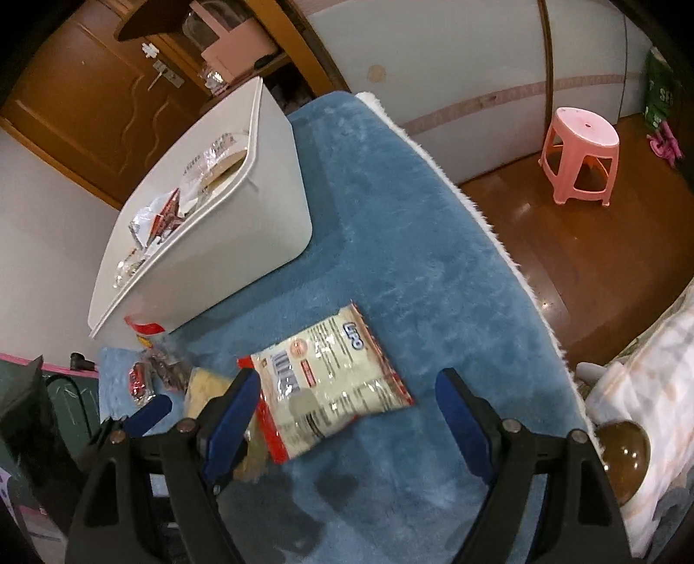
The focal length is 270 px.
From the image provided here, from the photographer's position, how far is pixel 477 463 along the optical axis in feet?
0.219

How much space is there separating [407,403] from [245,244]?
5.39 inches

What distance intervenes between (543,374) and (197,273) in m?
0.227

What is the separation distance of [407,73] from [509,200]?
0.599 m

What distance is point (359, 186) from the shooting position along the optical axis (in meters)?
0.197

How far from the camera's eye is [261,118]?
0.534 feet

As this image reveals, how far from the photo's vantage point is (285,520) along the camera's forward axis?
5.11 inches

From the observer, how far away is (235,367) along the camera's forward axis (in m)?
0.189

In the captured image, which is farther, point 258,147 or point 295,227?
point 295,227

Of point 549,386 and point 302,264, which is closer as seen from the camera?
point 549,386

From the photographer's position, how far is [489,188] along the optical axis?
2.825 ft

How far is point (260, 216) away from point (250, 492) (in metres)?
0.192

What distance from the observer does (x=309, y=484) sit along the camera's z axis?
0.135 m

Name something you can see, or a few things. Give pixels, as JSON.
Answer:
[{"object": "pink stool", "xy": [581, 152]}]

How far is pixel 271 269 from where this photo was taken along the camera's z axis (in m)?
0.197

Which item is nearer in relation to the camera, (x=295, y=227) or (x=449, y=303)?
(x=449, y=303)

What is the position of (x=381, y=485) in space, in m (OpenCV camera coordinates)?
(0.019, 0.103, 0.119)

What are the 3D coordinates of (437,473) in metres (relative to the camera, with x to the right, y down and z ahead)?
(0.047, 0.091, 0.110)
